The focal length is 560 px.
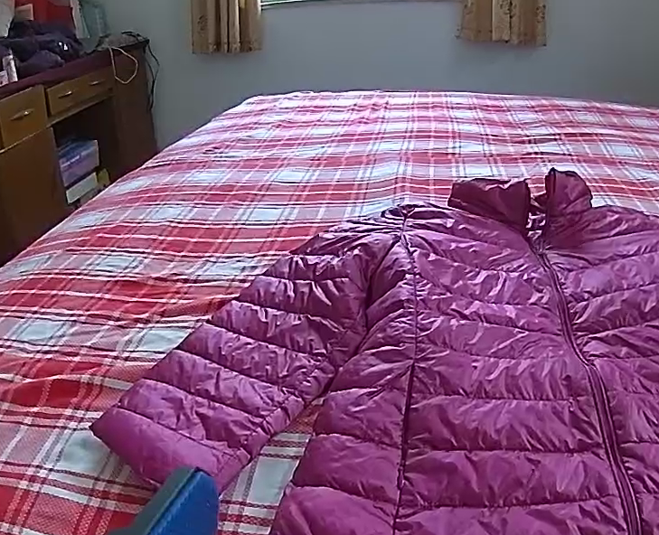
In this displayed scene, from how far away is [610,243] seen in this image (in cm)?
55.7

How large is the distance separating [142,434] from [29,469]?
0.12 meters

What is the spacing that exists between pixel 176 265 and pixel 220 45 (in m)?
1.94

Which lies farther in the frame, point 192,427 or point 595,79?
point 595,79

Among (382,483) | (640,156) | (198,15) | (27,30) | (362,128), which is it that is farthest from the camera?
(198,15)

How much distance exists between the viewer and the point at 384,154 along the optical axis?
99.5 cm

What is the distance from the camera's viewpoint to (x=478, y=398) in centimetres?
38.6

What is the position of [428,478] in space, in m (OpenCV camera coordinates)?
(0.061, 0.135, 0.337)

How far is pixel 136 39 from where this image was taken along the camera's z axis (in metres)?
2.31

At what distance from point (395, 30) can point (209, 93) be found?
897 millimetres

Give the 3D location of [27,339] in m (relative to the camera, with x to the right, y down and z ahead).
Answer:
(-0.330, 0.069, 0.539)

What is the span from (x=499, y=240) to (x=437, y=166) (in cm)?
34.6

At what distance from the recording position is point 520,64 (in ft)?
7.06

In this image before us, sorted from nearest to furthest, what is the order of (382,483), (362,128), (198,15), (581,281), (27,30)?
(382,483) < (581,281) < (362,128) < (27,30) < (198,15)

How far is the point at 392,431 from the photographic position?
0.37m

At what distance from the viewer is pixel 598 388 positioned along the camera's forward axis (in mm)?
383

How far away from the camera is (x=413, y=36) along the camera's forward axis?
2.22m

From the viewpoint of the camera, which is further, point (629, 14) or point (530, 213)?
point (629, 14)

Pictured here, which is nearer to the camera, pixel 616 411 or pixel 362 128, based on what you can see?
pixel 616 411

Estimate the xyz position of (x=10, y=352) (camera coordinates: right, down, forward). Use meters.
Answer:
(-0.342, 0.081, 0.519)

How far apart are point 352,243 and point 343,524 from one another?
322 mm

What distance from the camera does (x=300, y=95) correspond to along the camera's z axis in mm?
1590

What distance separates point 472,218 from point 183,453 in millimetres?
436
